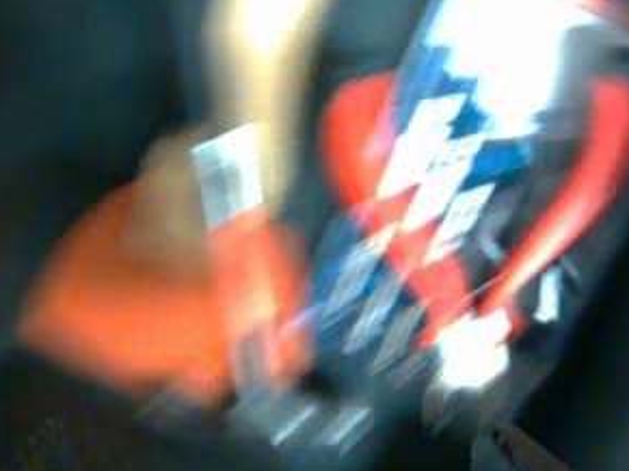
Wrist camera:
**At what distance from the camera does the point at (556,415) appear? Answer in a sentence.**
The point at (556,415) has a depth from the camera of 21.2 centimeters.

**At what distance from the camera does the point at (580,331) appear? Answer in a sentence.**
The point at (580,331) has a depth from the camera of 21.6 centimeters.

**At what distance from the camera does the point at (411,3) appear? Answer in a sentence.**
The point at (411,3) has a depth from the camera of 21.3 centimeters.

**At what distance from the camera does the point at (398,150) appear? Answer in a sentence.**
The point at (398,150) has a depth from the camera of 22.0 centimeters.

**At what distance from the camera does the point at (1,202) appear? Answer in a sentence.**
The point at (1,202) has a depth from the camera of 21.2 centimeters.

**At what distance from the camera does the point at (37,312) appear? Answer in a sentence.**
The point at (37,312) has a depth from the camera of 24.5 centimeters.

